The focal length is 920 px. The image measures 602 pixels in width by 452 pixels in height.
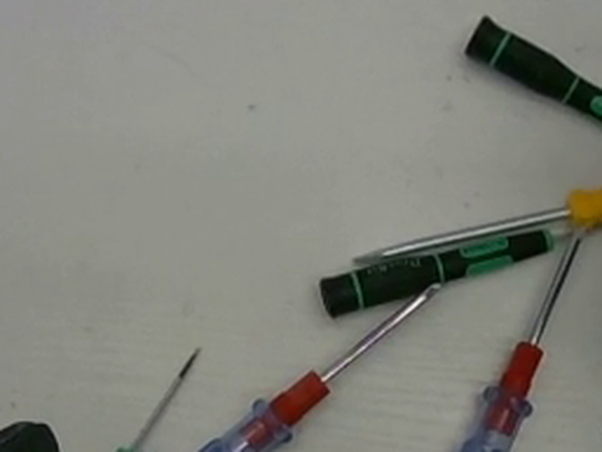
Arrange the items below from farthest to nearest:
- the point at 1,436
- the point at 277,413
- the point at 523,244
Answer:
the point at 523,244
the point at 277,413
the point at 1,436

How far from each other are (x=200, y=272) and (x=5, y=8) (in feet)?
0.49

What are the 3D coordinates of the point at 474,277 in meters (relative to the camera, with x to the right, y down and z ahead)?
(0.072, 0.021, 0.374)

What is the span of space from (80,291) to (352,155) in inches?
4.94

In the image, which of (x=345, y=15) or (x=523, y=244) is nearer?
(x=523, y=244)

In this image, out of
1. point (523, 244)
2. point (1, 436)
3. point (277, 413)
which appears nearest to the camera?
point (1, 436)

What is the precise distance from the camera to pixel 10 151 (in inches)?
15.70

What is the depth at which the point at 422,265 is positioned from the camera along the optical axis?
36.3 cm

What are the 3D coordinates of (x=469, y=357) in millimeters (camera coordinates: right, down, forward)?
(68, 53, 364)

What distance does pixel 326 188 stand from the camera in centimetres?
38.9

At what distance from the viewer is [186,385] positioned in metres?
0.36

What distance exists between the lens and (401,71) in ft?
1.33

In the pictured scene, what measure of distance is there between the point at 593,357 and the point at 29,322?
0.751ft

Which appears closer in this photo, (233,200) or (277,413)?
(277,413)

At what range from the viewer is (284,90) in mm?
404

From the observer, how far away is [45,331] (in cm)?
37.3

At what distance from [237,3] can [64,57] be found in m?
0.08

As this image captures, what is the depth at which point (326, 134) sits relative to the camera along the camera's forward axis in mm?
397

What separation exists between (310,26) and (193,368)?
158 mm

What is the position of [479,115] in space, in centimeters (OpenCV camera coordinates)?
(7.7, -4.7, 39.8)

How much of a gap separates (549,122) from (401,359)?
122mm

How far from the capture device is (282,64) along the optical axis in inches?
16.07

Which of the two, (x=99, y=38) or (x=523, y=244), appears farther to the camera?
(x=99, y=38)
